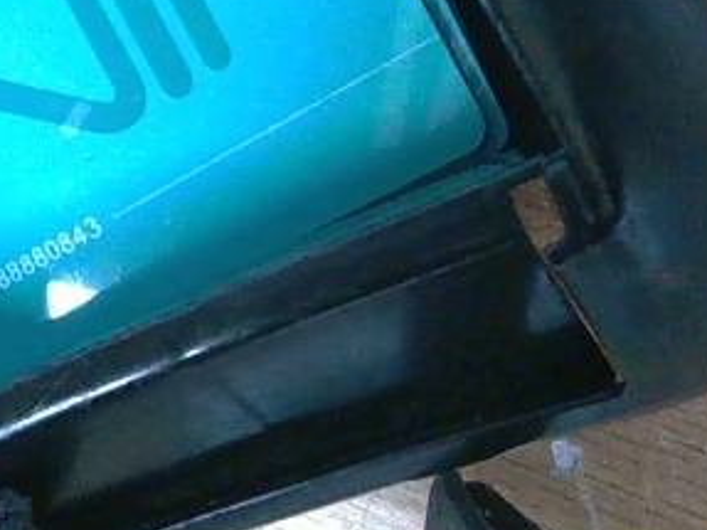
Estimate the distance from the camera to point (639,178).
A) 69 millimeters
B) 145 millimeters
-> A) 69 millimeters
please estimate depth for point (134,33)
A) 816 millimeters
B) 108 millimeters
C) 416 millimeters
D) 212 millimeters
-> B) 108 millimeters
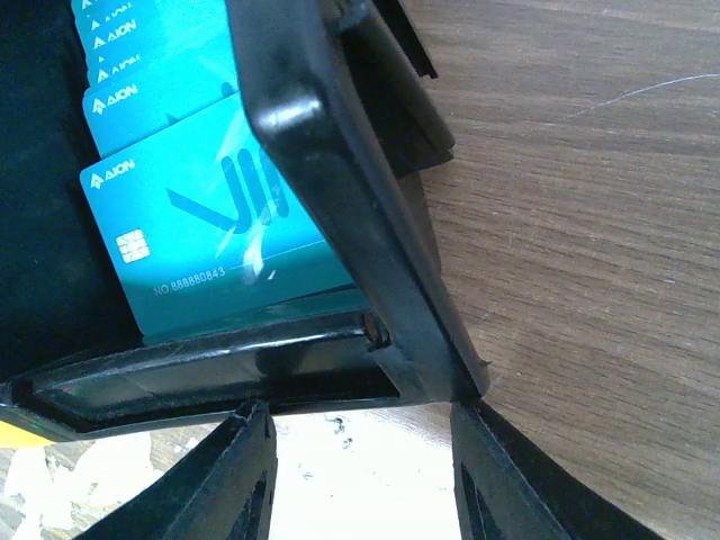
Estimate the distance from the camera to point (462,169).
A) 76 millimeters
B) 51 millimeters
C) 112 millimeters
D) 166 millimeters
-> C) 112 millimeters
please estimate depth for point (645,414)
A) 96 millimeters
B) 50 millimeters
-> A) 96 millimeters
